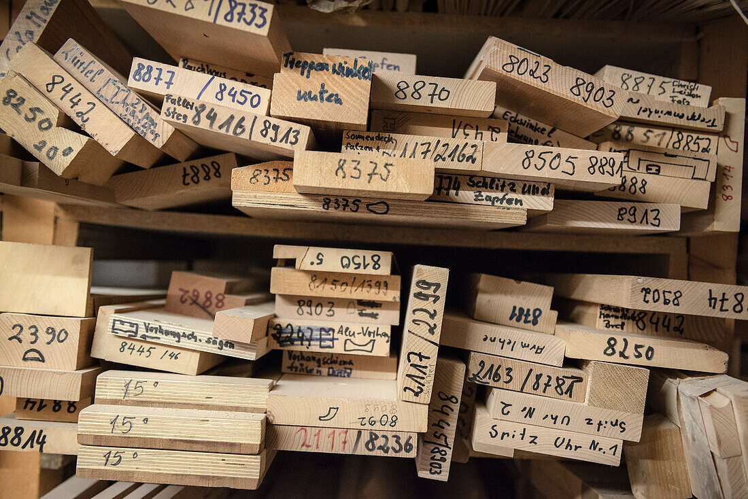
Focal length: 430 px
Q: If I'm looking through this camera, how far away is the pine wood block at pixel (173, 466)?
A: 32.3 centimeters
